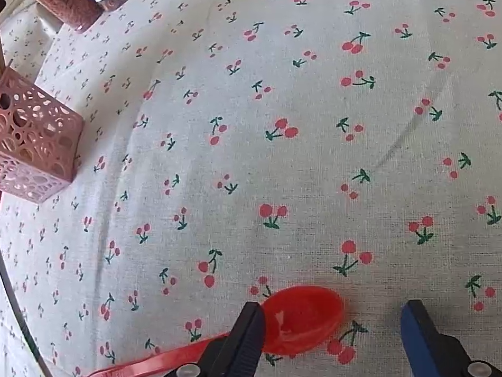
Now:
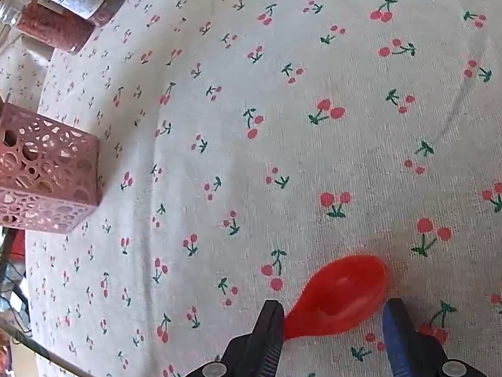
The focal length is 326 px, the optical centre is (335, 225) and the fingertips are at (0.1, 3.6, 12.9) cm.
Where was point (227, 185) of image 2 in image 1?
[184, 184]
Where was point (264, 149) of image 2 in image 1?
[221, 156]
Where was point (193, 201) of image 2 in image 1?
[152, 194]
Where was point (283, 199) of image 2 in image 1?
[228, 204]
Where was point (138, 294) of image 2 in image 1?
[90, 271]
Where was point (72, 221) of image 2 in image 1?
[45, 192]
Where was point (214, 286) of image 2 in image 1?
[156, 275]
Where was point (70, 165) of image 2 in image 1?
[53, 139]
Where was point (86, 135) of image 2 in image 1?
[73, 114]
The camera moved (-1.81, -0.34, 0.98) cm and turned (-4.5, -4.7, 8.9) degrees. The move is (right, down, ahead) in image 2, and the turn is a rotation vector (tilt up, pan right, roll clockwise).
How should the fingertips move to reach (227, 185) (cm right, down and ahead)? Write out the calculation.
Same point in image 1: (184, 184)
Lens distortion: too large to triangulate
Depth by eye ≈ 16.0 cm
Right of the camera ≈ -5.5 cm
Down from the camera ≈ -2.0 cm
From the fingertips = (right, down, depth) − fingertips = (-5.5, -2.0, 16.0) − (0.1, 3.6, 12.9) = (-5.6, -5.6, 3.1) cm
Would the fingertips close on that exact spot? no
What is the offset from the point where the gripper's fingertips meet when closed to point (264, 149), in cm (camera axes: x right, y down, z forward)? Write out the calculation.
Same point in image 1: (221, 156)
Lens distortion: too large to triangulate
Depth by eye ≈ 15.5 cm
Right of the camera ≈ -3.5 cm
Down from the camera ≈ -3.8 cm
From the fingertips = (right, down, depth) − fingertips = (-3.5, -3.8, 15.5) − (0.1, 3.6, 12.9) = (-3.6, -7.4, 2.6) cm
Would the fingertips close on that exact spot? no
